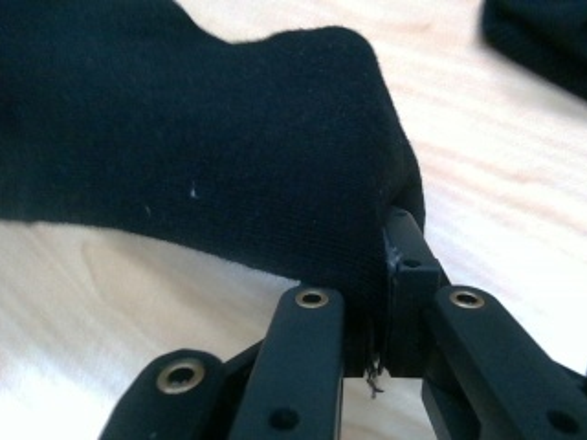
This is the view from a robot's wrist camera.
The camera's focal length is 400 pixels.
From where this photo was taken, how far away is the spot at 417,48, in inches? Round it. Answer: Roughly 9 inches from the viewpoint.
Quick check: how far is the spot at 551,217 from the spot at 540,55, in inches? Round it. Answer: My estimate is 4 inches.
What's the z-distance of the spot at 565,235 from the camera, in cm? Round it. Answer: Maybe 15 centimeters.
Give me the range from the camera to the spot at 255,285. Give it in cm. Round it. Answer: The camera is 16 centimeters from the spot at 255,285.
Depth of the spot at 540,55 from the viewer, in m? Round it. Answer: Roughly 0.20 meters.
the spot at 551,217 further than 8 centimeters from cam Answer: Yep.
